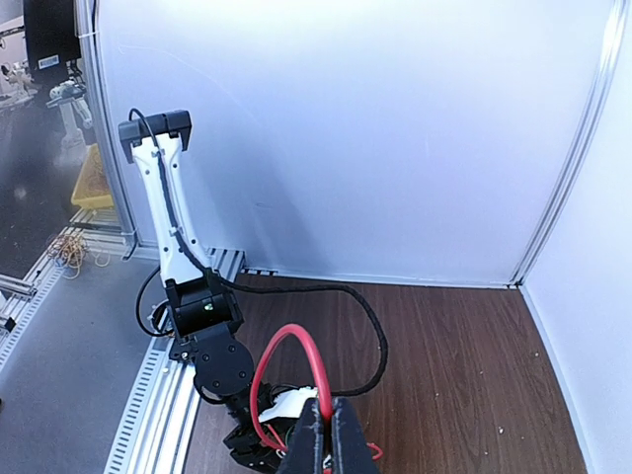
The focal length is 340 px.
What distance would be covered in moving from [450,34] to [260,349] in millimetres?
656

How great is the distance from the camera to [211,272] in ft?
1.210

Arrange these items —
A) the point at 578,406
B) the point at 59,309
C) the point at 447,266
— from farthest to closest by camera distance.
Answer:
the point at 447,266 → the point at 59,309 → the point at 578,406

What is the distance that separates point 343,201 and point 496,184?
335 mm

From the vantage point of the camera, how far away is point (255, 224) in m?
0.737

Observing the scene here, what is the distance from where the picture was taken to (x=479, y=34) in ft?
1.522

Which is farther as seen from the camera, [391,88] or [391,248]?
[391,248]

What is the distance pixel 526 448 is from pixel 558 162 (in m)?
0.587

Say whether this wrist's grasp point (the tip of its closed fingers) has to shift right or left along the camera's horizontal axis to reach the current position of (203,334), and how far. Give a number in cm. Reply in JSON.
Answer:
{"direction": "left", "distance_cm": 11.1}

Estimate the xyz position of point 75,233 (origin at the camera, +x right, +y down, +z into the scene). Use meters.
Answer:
(-0.711, -0.004, 0.793)

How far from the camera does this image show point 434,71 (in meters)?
0.516

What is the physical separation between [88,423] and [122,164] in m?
0.532

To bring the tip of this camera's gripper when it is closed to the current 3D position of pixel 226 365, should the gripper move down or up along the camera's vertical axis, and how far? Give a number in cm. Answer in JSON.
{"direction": "down", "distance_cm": 6.8}

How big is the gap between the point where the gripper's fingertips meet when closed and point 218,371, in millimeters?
227

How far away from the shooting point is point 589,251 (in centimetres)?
53.9

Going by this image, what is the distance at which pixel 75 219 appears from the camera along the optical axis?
84.0cm

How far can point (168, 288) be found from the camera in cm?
34.7

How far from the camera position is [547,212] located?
673 millimetres

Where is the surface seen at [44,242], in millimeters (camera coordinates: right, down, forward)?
(-827, 23, 768)

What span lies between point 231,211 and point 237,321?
38.3 cm

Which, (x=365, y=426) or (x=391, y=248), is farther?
(x=391, y=248)

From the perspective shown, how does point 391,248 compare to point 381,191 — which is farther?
point 391,248

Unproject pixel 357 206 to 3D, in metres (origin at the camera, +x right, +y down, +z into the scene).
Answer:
(0.078, -0.059, 0.698)

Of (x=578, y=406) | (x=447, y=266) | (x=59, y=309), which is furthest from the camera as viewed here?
(x=447, y=266)

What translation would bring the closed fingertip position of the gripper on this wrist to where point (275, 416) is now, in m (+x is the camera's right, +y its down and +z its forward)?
(-0.053, 0.148, 0.243)

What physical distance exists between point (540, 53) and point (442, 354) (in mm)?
610

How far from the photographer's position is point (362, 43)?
1.629 ft
